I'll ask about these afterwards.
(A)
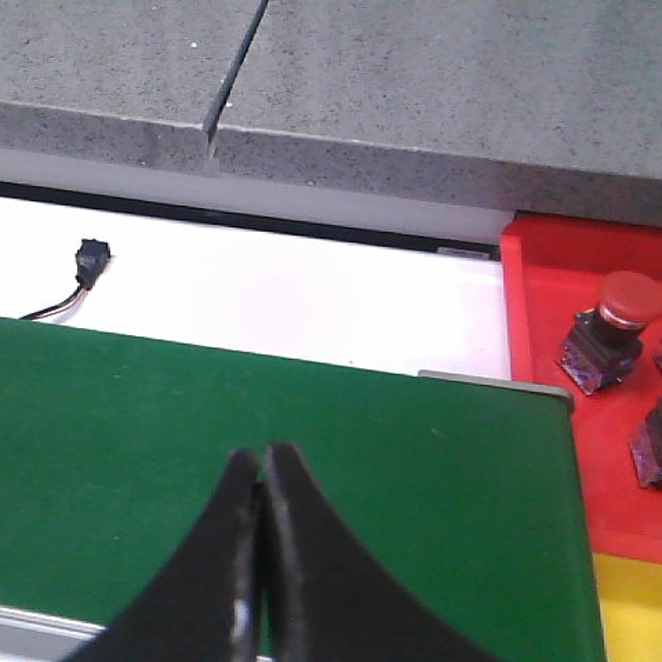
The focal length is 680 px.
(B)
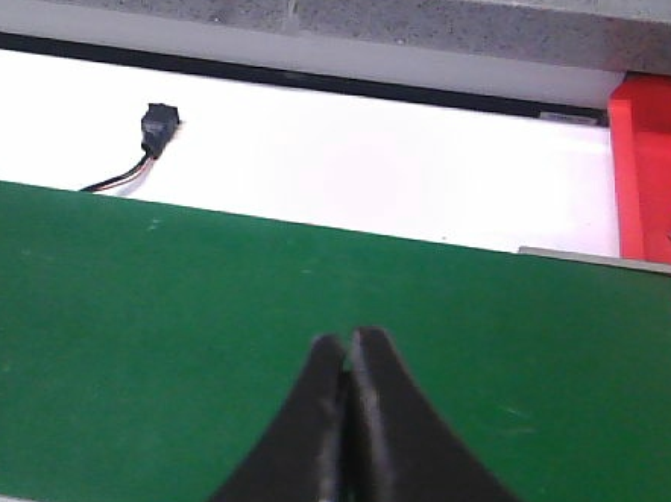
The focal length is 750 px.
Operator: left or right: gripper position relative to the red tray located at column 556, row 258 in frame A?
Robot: left
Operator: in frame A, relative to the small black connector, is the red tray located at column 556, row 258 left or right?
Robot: right
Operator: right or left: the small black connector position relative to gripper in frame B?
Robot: left
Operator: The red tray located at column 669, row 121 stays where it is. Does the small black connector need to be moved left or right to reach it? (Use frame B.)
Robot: right
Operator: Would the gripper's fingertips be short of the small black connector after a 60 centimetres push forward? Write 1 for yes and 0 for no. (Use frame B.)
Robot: 0
